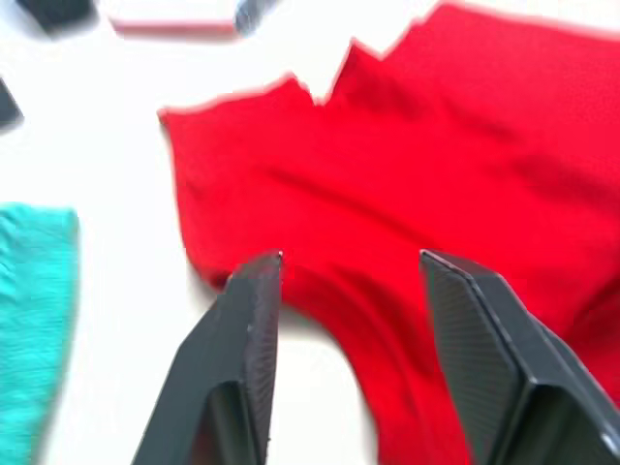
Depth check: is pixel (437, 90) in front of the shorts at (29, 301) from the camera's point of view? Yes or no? No
